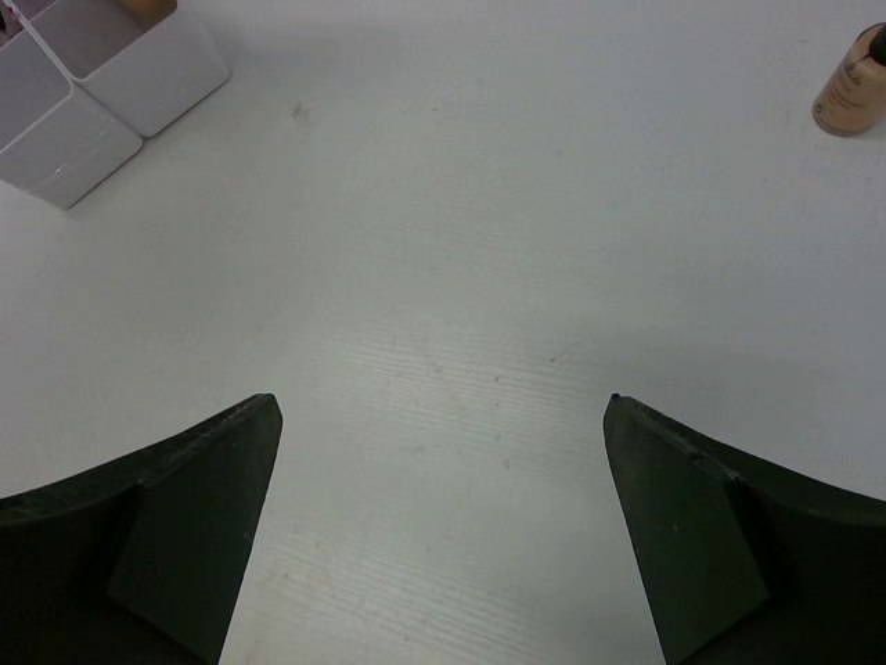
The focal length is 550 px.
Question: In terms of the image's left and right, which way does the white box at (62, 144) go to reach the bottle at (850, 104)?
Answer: Right.

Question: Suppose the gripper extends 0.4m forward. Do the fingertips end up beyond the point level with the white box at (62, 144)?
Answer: Yes.

